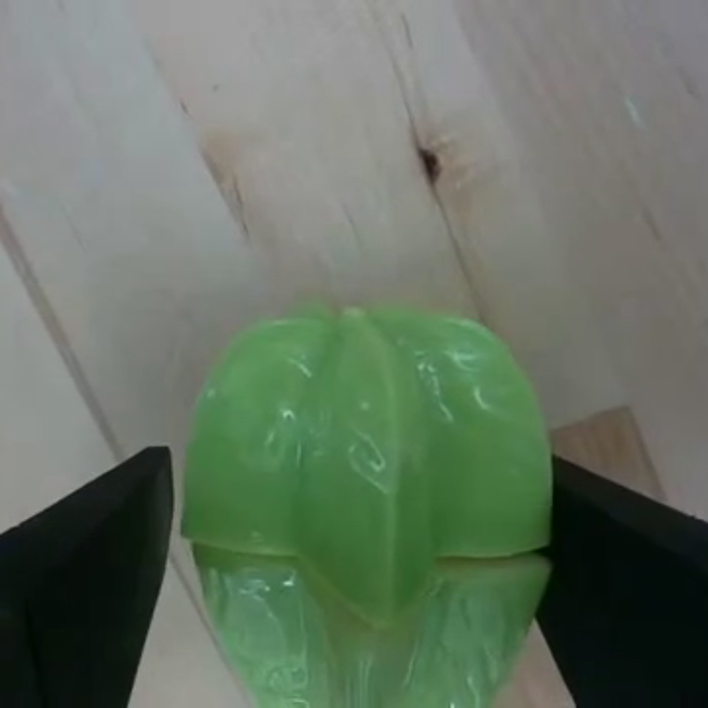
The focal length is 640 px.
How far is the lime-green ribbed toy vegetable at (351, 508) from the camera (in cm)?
8.8
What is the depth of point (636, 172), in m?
0.098
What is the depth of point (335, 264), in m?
0.111
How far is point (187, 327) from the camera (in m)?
0.120
